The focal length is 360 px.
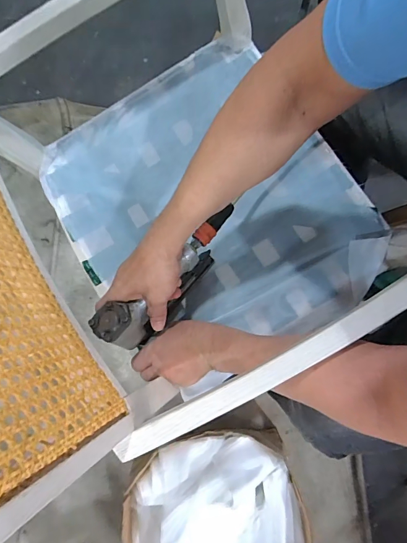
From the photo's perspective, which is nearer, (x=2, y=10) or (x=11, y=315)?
(x=11, y=315)

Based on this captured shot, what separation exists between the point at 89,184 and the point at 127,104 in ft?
0.527

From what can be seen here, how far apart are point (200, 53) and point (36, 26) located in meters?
0.289

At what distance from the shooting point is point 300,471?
93.1cm

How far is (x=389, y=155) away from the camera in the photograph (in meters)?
0.584

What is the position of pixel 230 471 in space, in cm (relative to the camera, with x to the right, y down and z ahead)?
(5.2, 38.7, 70.3)

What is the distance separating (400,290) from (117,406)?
1.085 ft

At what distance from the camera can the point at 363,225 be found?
1.949 ft

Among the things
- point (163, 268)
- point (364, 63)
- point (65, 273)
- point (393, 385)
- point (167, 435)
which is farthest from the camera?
point (65, 273)

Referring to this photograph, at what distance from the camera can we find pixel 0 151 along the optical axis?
581 mm

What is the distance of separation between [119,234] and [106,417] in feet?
1.119

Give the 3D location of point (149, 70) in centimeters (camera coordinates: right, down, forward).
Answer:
(-17.7, -66.4, 120.4)

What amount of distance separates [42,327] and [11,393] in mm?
97

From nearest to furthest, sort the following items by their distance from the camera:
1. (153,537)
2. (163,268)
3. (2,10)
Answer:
(163,268), (153,537), (2,10)

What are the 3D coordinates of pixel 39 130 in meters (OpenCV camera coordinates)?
(-0.503, -0.432, 1.118)

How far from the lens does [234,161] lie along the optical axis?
0.383 m

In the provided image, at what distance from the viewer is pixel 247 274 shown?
23.59 inches

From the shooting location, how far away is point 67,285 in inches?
41.48

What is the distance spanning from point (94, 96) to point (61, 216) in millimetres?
772

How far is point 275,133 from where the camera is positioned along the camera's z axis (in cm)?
37.3

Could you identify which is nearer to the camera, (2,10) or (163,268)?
(163,268)

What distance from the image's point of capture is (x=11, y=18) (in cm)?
124.1
